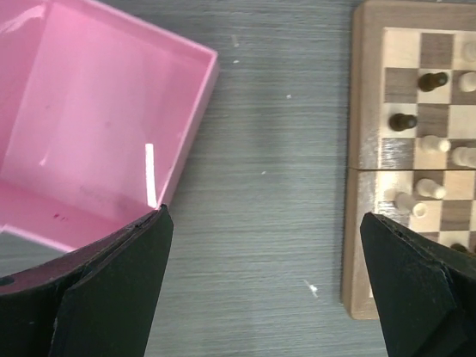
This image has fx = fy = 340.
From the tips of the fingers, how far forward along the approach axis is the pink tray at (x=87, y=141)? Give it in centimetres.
Roughly 12.9 cm.
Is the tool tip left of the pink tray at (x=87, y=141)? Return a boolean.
False
